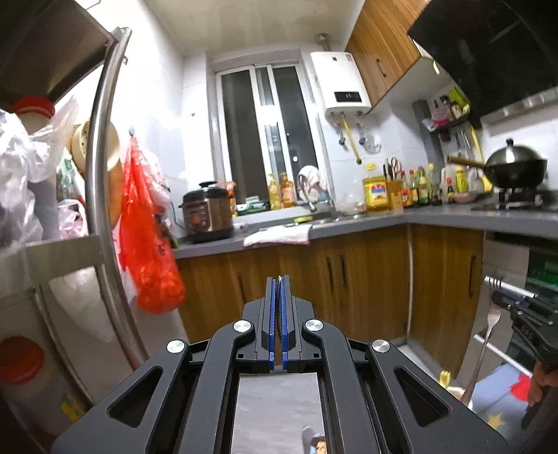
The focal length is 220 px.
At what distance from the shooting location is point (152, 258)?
67.2 cm

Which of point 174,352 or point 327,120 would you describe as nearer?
point 174,352

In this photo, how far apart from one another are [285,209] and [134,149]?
103.8cm

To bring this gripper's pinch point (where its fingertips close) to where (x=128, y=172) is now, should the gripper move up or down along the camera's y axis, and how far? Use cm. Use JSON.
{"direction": "up", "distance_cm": 26.9}

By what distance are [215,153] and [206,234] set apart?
730 mm

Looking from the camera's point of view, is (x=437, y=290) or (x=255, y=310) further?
(x=437, y=290)

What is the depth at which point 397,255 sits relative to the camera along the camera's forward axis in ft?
3.082

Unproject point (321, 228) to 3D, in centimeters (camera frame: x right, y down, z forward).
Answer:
(17.7, -1.0, 90.3)

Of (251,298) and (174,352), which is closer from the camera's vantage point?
(174,352)

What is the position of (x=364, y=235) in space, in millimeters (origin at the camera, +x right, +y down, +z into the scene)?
(391, 21, 931)

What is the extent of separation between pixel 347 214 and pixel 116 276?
1.285 meters

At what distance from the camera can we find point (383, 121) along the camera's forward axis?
4.355ft

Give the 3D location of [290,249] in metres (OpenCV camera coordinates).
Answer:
(0.048, 0.080, 0.936)

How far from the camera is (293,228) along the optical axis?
3.087ft

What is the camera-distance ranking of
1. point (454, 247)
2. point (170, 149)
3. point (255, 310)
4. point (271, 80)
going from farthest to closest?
point (271, 80) > point (170, 149) > point (454, 247) > point (255, 310)

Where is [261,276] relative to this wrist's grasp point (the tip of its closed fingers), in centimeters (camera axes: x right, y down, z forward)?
(-8.3, 16.6, 81.6)

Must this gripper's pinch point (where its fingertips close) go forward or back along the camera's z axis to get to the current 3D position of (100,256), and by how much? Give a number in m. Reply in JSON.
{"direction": "forward", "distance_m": 0.069}

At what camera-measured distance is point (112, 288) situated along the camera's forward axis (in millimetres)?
213

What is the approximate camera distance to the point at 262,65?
1.536m

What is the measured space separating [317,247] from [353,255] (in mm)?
175

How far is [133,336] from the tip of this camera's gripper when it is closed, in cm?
25.6

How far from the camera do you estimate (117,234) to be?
50.3 centimetres

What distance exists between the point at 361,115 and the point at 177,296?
1.663m

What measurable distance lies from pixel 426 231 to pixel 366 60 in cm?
125.8

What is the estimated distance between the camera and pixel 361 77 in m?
1.240

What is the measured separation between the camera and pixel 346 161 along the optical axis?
1447 mm

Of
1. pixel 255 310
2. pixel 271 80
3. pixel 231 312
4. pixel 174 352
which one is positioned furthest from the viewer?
pixel 271 80
